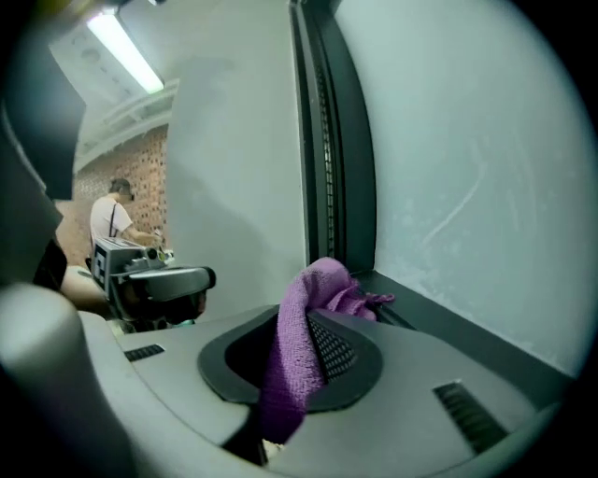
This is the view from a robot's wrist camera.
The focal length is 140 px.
Query: Looking at this photo, what's the depth of the spot at (231, 299) in cm?
Result: 27.3
Query: Along the optical axis, what's the offset from the spot at (290, 316) to the spot at (337, 133) in cm?
Result: 7.6
Query: What distance separates the cloth at (301, 346) from the spot at (337, 133) in cm?
Result: 24.1
Query: How far does the cloth at (301, 346) lie from the point of view of this shot in cm?
Result: 7.9
